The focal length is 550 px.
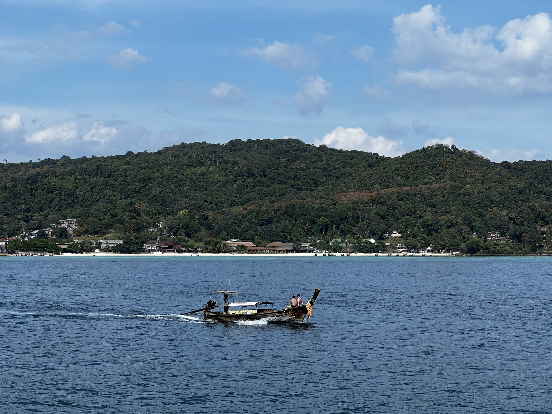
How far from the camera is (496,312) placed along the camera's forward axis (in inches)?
2101

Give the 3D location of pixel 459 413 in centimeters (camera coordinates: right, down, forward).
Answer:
(799, 898, 2383)

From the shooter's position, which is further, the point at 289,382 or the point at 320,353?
the point at 320,353

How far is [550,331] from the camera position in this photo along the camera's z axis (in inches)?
1686

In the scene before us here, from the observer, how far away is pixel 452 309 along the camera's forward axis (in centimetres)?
5506

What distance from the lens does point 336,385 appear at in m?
27.9

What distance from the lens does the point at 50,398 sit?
83.8 ft

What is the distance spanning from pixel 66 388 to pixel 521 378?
23.4 meters

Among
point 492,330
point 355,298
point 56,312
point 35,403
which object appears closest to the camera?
point 35,403

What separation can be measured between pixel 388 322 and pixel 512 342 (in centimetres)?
1106

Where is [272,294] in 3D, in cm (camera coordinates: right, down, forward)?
(-48, 1071, 6669)

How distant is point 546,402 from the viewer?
82.2 feet

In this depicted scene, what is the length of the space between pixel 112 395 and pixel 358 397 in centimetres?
1170

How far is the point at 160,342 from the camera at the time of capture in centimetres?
3841

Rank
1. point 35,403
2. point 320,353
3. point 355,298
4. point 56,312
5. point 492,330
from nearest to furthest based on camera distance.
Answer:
1. point 35,403
2. point 320,353
3. point 492,330
4. point 56,312
5. point 355,298

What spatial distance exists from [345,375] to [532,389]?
30.5ft

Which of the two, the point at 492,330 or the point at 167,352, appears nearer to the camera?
the point at 167,352

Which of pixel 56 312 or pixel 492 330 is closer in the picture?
pixel 492 330

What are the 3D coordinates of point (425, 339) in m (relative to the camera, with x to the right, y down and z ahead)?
(10.62, 9.46, 38.91)

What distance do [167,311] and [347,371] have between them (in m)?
26.9

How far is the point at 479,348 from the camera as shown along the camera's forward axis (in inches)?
1416

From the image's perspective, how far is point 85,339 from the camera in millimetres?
39438

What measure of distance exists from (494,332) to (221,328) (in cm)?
2123
